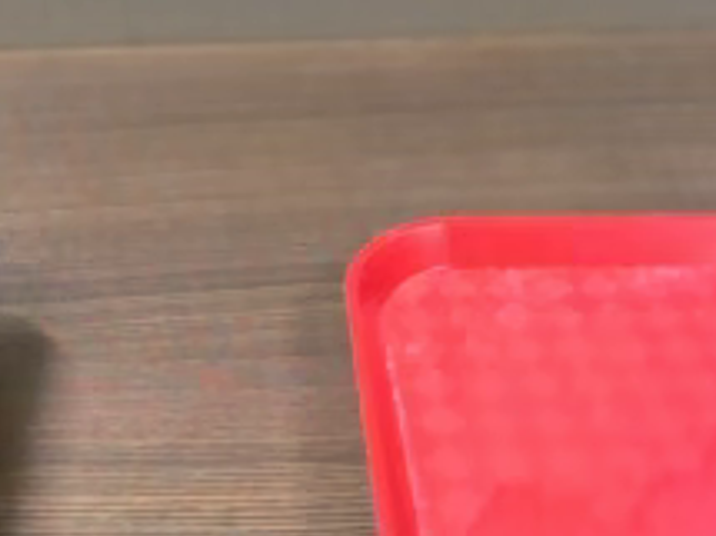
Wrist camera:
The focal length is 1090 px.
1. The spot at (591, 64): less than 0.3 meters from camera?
no
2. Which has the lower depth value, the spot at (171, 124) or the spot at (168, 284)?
the spot at (168, 284)
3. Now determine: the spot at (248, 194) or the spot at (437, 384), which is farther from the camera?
the spot at (248, 194)
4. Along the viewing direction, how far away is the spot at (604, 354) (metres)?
0.389 meters
